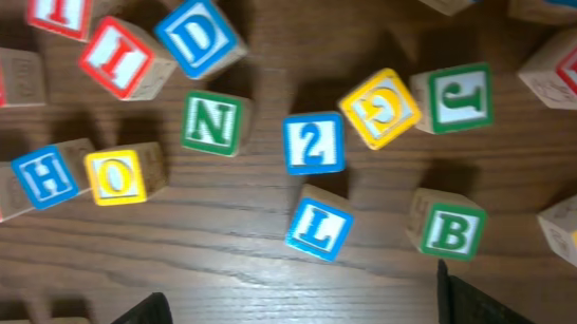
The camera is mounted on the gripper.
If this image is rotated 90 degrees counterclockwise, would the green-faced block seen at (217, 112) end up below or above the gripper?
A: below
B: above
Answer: A
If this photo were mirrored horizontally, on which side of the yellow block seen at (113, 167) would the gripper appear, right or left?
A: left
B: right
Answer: A
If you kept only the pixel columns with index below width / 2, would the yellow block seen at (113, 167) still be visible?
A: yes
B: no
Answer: A
